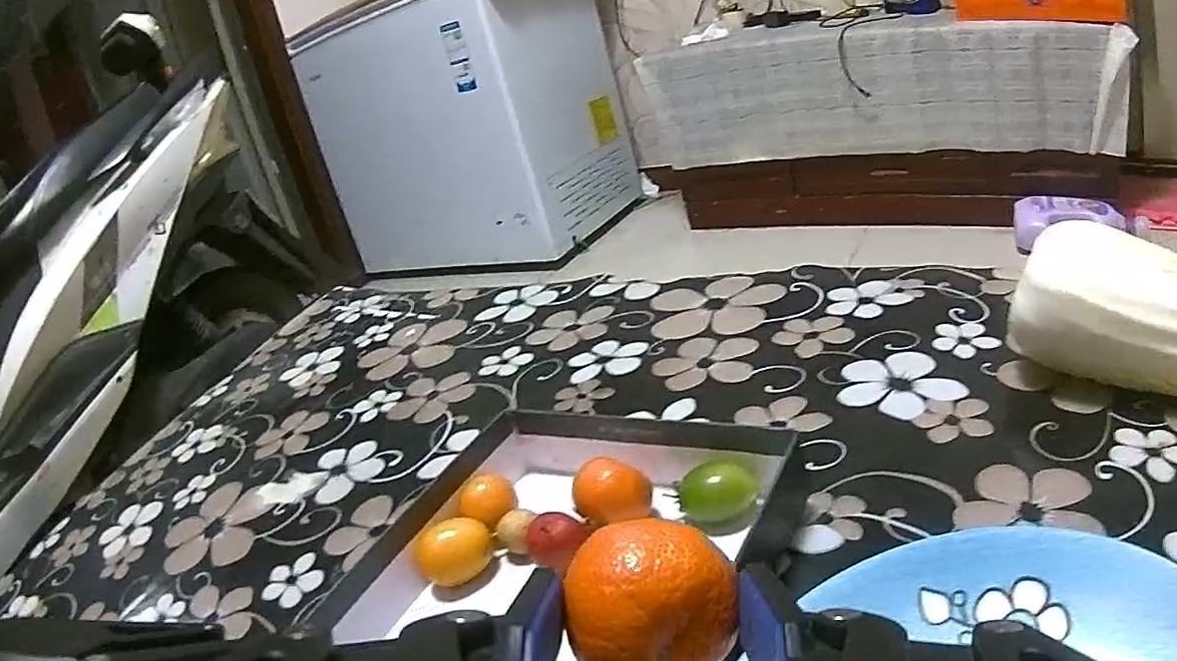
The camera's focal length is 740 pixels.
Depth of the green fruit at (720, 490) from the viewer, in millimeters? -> 341 millimeters
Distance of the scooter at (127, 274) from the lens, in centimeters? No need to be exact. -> 99 centimeters
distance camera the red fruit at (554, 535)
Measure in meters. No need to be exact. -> 0.33 meters
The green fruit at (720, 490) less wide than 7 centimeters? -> yes
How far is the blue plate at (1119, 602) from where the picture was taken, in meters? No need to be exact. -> 0.23 meters
